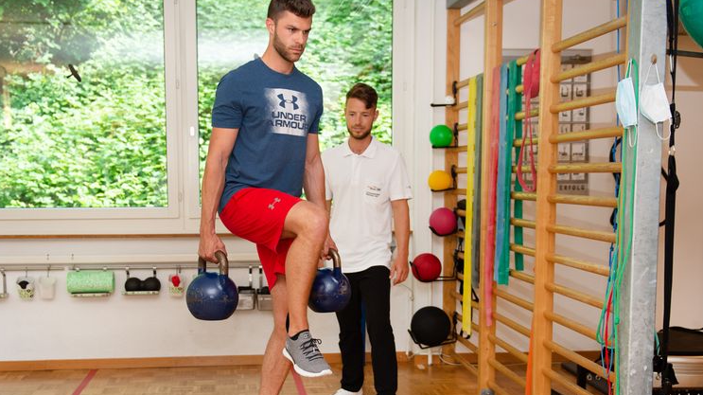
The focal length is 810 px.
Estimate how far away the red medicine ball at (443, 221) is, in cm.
490.6
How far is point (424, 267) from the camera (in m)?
4.840
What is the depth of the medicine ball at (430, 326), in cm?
469.9
